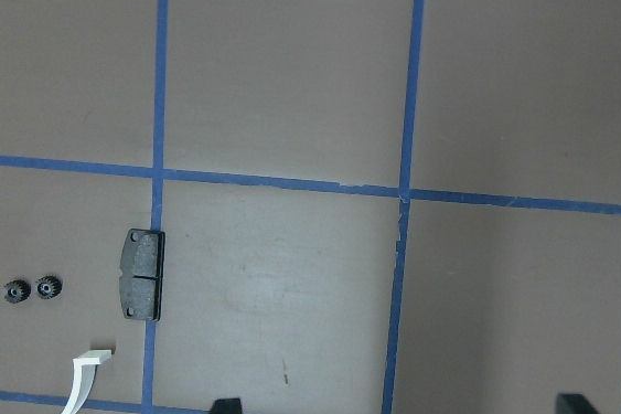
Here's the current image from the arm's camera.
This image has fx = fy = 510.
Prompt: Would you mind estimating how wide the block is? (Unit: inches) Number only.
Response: 1.7

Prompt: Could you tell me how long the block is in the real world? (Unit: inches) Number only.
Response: 3.5

